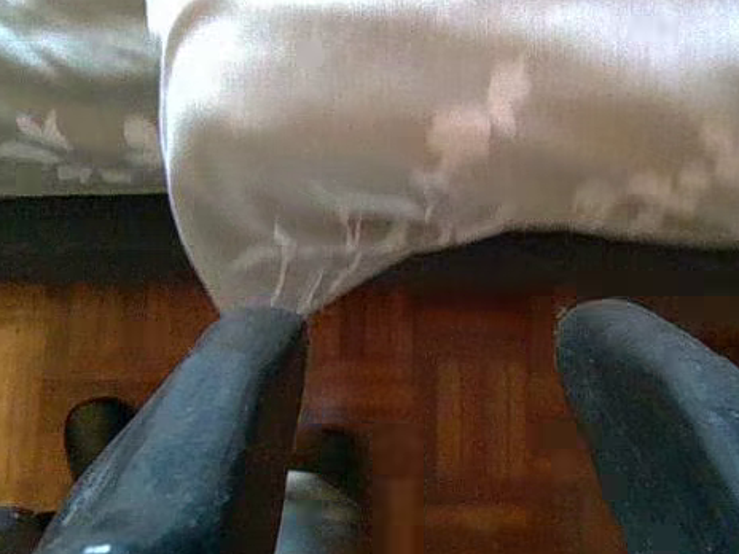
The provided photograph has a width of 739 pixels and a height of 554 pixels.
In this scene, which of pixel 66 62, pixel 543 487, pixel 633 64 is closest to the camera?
pixel 633 64

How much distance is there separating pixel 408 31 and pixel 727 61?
0.301 feet

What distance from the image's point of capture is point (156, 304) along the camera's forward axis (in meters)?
0.694

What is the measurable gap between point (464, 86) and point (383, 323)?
1.661 feet

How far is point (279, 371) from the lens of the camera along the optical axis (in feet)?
0.266

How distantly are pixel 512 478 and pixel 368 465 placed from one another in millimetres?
154

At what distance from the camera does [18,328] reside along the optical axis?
69.8 centimetres

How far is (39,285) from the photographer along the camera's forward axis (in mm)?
697

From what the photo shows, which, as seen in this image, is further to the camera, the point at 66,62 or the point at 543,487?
the point at 543,487

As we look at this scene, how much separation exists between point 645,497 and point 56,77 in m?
0.308

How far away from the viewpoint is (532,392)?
67.6 cm

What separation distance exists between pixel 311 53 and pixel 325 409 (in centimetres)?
53.5

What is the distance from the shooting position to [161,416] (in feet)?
0.220

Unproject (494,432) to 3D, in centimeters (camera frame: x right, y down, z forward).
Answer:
(13.4, 16.6, 67.5)

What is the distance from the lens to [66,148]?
1.053ft

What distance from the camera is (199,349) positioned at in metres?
0.080

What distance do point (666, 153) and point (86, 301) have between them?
63.1cm

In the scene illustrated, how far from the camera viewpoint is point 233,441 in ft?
0.211

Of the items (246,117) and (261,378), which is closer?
(261,378)

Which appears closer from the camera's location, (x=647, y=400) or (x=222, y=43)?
(x=647, y=400)

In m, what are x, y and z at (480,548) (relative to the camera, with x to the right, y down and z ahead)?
(0.118, 0.289, 0.668)

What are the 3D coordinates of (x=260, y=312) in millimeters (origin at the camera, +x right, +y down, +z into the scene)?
(-15, 5, 92)

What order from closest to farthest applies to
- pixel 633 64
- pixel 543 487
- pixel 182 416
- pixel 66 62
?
pixel 182 416 → pixel 633 64 → pixel 66 62 → pixel 543 487
